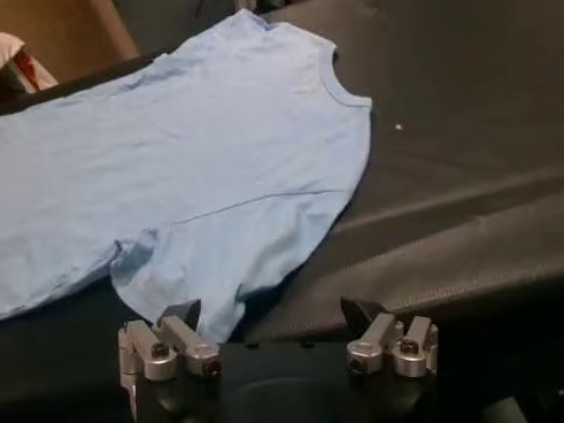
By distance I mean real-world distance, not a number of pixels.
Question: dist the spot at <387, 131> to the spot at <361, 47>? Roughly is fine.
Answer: 19cm.

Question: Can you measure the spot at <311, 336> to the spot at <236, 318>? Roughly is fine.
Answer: 5cm.

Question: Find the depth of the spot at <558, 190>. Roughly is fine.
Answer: 28cm.

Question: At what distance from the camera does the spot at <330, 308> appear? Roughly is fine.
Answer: 26cm.

